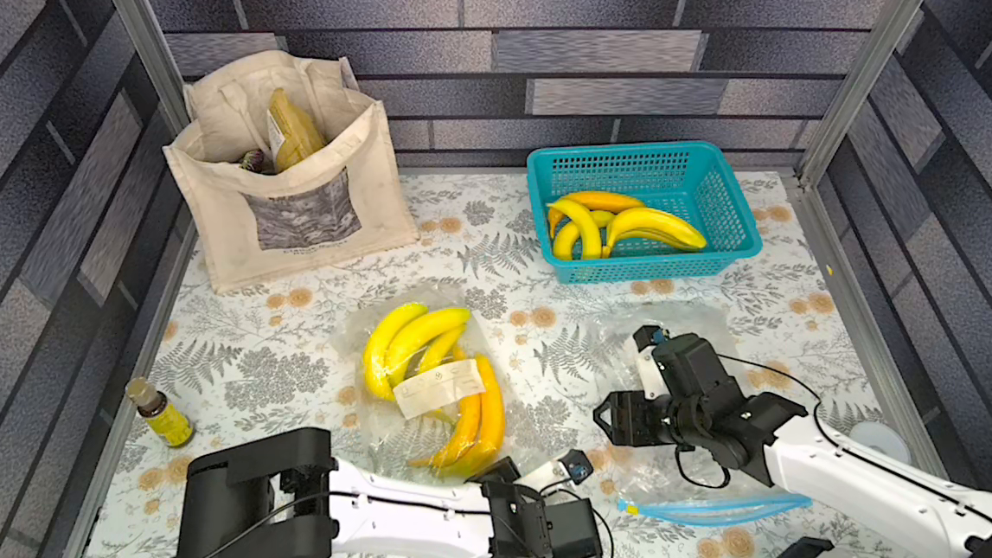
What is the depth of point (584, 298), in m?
1.053
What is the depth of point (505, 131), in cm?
121.3
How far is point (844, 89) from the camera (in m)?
1.105
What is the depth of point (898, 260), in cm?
101.6
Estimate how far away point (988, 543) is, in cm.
43.5
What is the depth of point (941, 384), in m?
0.919
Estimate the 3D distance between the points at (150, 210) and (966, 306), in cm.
125.2
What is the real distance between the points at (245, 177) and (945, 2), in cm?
102.9
